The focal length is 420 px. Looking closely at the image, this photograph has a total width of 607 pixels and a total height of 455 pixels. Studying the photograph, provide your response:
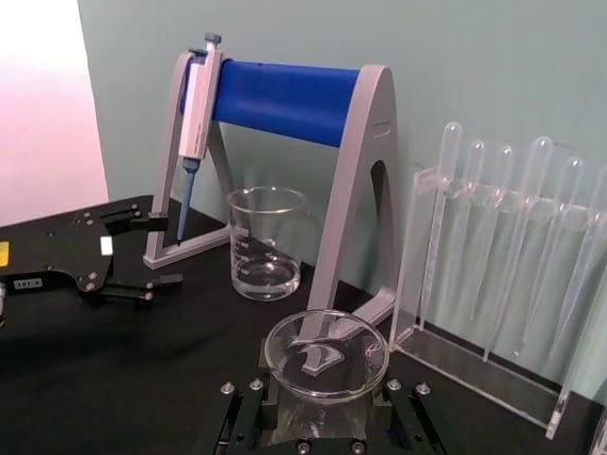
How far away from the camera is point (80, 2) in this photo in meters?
0.862

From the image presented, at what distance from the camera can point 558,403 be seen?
329 millimetres

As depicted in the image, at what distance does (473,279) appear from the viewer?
42.3 cm

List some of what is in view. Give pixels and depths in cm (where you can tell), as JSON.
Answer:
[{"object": "beaker", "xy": [268, 241]}, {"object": "pipette", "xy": [193, 113], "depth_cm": 45.6}, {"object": "flask", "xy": [325, 353], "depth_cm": 16.4}, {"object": "stand", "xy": [364, 177], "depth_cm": 35.9}]

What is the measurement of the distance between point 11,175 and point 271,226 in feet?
2.435

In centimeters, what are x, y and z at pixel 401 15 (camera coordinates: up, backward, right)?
(20.5, -40.0, 9.5)

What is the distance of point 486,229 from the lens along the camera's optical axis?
1.302 ft

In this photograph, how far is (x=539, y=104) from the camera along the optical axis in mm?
340

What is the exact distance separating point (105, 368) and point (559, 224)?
0.400 metres

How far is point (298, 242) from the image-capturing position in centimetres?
49.6

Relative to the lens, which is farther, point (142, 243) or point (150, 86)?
point (150, 86)

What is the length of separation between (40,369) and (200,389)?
15.1 cm

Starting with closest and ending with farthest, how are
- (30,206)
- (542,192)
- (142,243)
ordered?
1. (542,192)
2. (142,243)
3. (30,206)

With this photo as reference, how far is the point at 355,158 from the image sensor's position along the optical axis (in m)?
0.346

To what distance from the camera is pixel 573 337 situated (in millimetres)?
376

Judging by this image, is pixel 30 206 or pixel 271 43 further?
pixel 30 206

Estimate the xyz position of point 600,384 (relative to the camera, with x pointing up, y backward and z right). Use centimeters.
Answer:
(-13.8, -36.8, 26.0)
